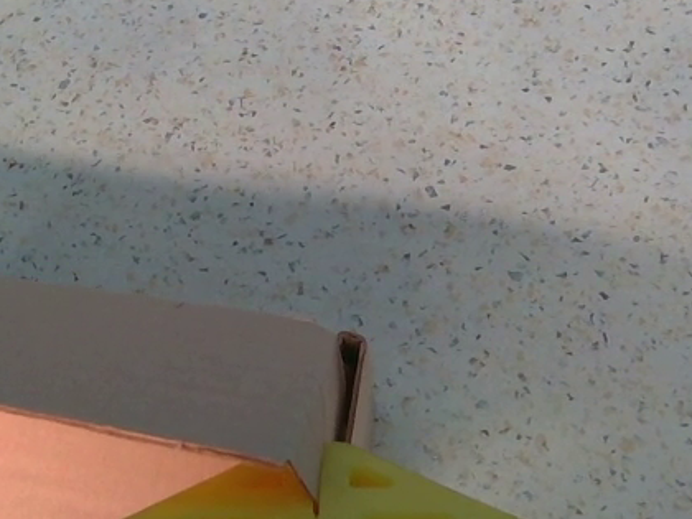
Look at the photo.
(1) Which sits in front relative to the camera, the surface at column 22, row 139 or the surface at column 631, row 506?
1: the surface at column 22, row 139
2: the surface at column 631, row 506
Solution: 2
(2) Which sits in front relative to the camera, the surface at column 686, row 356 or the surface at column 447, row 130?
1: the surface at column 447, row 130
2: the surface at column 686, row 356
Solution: 2
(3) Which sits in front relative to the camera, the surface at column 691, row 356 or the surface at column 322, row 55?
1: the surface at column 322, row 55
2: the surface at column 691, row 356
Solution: 2
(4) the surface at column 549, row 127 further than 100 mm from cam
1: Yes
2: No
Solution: 1
